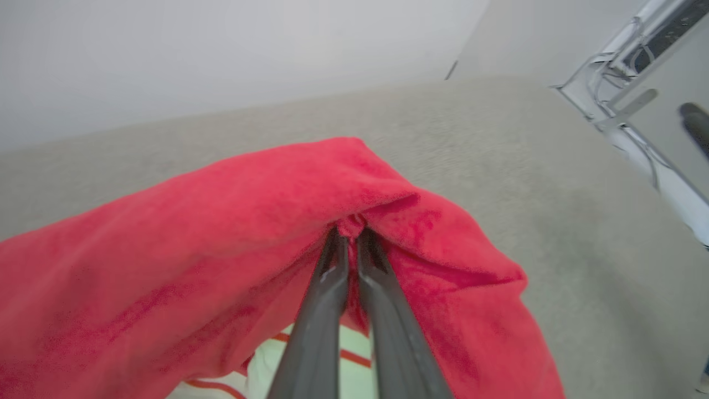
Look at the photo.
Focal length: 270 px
Does point (402, 143) lie farther from the camera than point (99, 177)? Answer yes or no.
yes
Is it more than 40 cm from the camera to point (563, 215)? Answer yes or no.
no
How far does point (251, 127) lie from the point of view of this shot?
29.0 cm
depth of point (268, 135)
28.8 cm
What's the depth to point (324, 131)?
30.9 cm
